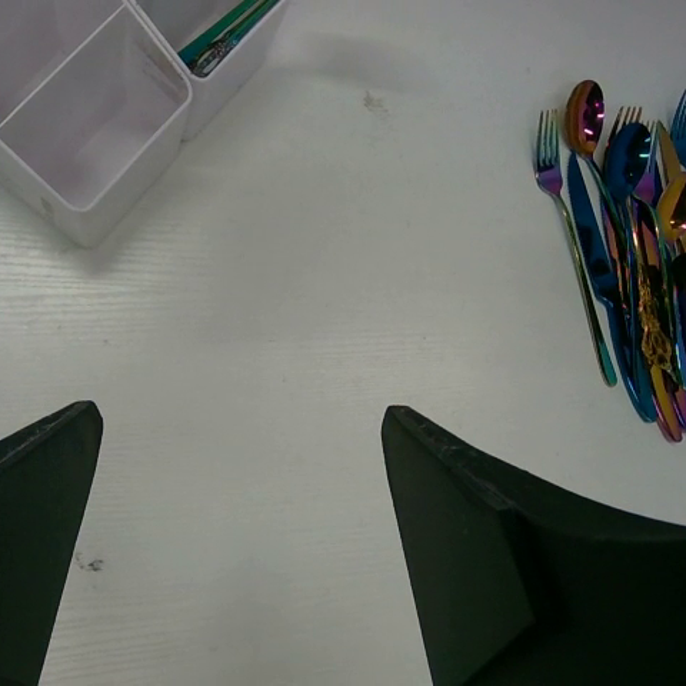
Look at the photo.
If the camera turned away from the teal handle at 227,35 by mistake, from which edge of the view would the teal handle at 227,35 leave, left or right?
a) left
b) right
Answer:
a)
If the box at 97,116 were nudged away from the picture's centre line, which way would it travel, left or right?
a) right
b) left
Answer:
b)
